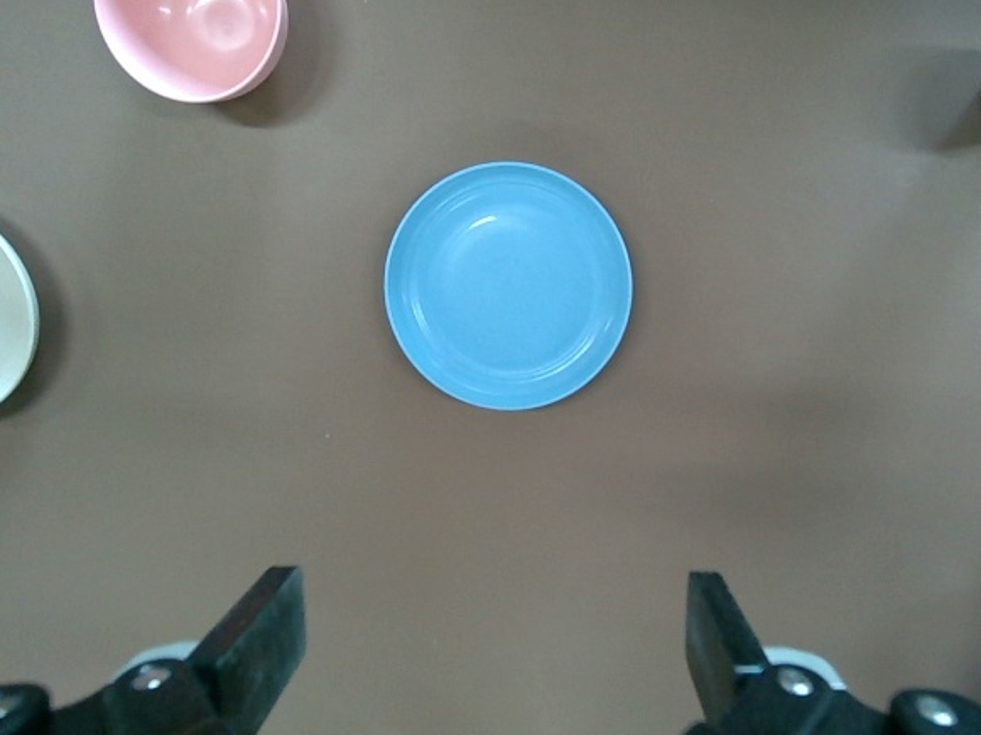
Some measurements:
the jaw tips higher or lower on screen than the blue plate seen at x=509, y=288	lower
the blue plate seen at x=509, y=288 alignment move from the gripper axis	2 cm to the left / 7 cm up
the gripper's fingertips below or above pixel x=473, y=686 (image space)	above
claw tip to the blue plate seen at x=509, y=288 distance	40 cm
